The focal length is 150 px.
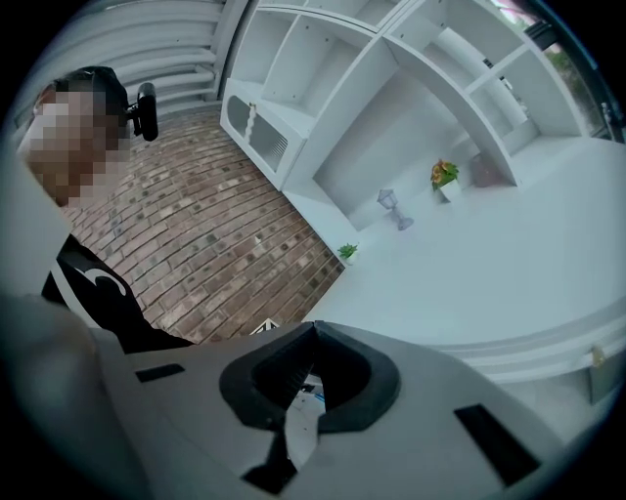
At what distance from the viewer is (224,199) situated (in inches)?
26.34

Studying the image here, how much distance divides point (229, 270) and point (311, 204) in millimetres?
502

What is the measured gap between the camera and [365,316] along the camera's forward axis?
0.31 m

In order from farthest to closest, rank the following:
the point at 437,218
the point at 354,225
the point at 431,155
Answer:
the point at 354,225
the point at 431,155
the point at 437,218

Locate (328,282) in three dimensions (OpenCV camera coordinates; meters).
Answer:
(0.079, 0.186, 0.790)

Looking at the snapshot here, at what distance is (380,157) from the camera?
0.59m

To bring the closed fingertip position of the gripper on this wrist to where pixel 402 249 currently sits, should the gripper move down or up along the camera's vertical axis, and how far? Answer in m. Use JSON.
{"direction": "up", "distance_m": 0.050}

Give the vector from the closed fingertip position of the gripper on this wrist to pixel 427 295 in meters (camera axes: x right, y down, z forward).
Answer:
(0.214, 0.032, 0.116)

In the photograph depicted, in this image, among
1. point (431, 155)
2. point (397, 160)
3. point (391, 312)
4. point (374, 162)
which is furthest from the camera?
point (374, 162)

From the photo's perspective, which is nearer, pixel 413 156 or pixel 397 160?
pixel 413 156

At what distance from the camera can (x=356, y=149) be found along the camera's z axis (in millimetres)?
633

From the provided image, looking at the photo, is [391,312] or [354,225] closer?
[391,312]

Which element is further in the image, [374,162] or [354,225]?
[354,225]

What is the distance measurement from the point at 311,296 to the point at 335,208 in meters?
0.50

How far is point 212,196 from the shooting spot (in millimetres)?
642

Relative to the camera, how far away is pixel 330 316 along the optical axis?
41.8 cm

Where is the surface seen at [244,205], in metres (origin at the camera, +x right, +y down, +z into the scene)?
(-0.362, -0.224, 0.712)

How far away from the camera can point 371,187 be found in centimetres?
70.1

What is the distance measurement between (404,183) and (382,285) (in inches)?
20.32

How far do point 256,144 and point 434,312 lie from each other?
878 millimetres

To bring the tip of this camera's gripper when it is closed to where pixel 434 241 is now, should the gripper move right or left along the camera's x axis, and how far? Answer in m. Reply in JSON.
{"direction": "right", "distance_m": 0.335}

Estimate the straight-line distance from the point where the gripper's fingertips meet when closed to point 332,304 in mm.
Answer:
410

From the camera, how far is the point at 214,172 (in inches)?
27.09

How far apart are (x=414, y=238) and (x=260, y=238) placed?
64.8 centimetres

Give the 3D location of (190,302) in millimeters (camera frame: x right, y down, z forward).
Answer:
(-473, 206, 452)

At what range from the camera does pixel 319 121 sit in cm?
40.8

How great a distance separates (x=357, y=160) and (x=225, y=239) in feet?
2.42
